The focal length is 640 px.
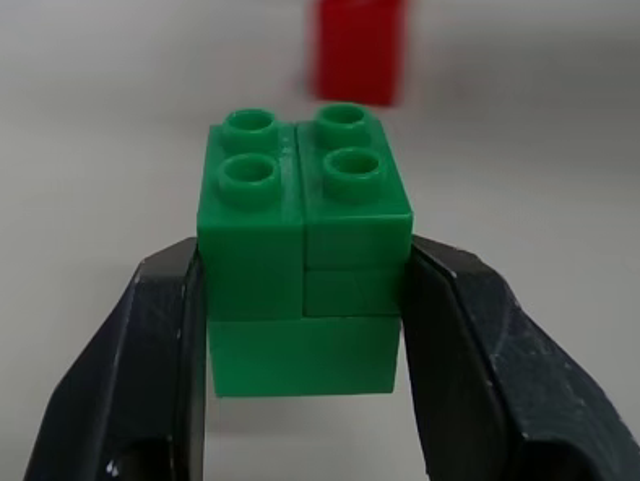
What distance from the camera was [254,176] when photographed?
101mm

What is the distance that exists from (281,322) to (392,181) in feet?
0.09

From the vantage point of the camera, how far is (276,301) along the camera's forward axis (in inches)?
3.94

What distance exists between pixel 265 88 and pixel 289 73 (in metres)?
0.01

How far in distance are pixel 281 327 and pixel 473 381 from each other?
39 mm

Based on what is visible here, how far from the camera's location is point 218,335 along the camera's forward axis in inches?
4.05

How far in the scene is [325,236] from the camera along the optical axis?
0.09 m

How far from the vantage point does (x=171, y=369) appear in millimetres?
66

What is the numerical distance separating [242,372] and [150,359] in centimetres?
4.1

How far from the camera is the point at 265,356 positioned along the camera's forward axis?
10.5cm

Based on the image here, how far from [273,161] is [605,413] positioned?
0.06 metres

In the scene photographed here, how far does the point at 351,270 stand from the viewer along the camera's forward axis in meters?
0.10

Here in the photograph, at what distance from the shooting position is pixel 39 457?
61 mm

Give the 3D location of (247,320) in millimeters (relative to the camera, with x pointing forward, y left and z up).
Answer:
(102, 12, -13)

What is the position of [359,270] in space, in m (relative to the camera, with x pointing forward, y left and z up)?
(0.098, -0.006, -0.004)

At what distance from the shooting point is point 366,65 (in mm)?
218

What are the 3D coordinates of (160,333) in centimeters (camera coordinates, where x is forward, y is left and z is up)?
(7.0, 1.8, -1.0)
